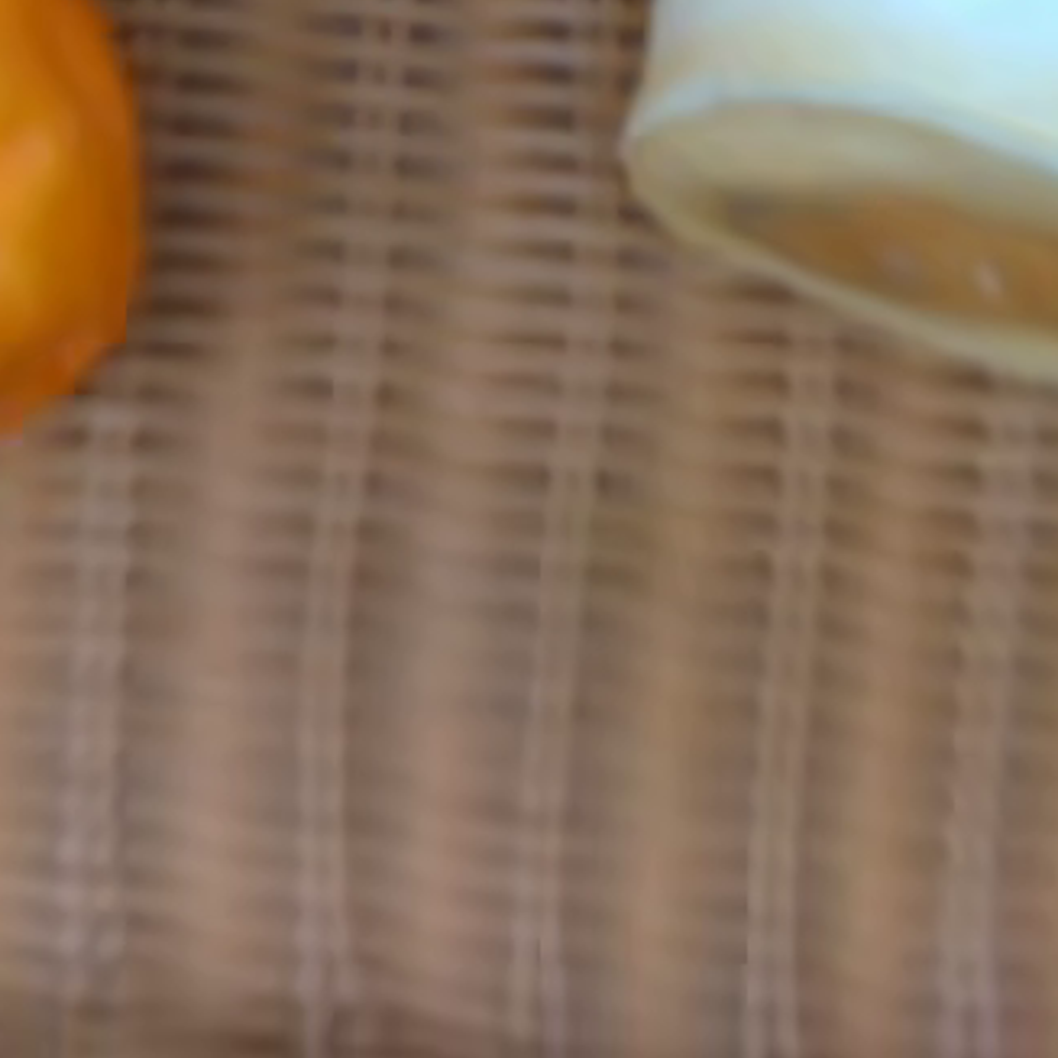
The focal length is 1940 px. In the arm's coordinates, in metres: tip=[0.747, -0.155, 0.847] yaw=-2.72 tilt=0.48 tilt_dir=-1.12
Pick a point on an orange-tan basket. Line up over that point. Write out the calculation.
Orange-tan basket: at (367, 587)
Spot straight below the gripper: (380, 650)
Offset right in the image: about -0.002 m
Offset up in the image: about 0.008 m
Image right, in the arm's axes = (cos(yaw), sin(yaw)) = (cos(-2.72), sin(-2.72)) = (-0.912, -0.409)
Image up, in the arm's axes = (-sin(yaw), cos(yaw)) = (0.409, -0.912)
Move = offset right * image right + offset up * image up = -0.002 * (-0.912, -0.409) + 0.008 * (0.409, -0.912) = (0.005, -0.006) m
Target = tip + move = (0.747, -0.155) + (0.005, -0.006) = (0.752, -0.161) m
Distance to move = sqrt(0.005^2 + (-0.006)^2) = 0.008 m
Lined up already (within 0.02 m)? 0.008 < 0.02, so yes
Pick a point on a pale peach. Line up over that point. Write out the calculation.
Pale peach: at (1014, 50)
Spot straight below the gripper: (380, 650)
Offset right in the image: about 0.051 m
Offset up in the image: about 0.055 m
Image right, in the arm's axes = (cos(yaw), sin(yaw)) = (cos(-2.72), sin(-2.72)) = (-0.912, -0.409)
Image up, in the arm's axes = (-sin(yaw), cos(yaw)) = (0.409, -0.912)
Move = offset right * image right + offset up * image up = 0.051 * (-0.912, -0.409) + 0.055 * (0.409, -0.912) = (-0.024, -0.071) m
Target = tip + move = (0.747, -0.155) + (-0.024, -0.071) = (0.723, -0.226) m
Distance to move = sqrt((-0.024)^2 + (-0.071)^2) = 0.075 m
Lined up already (within 0.02 m)? 0.075 >= 0.02, so no
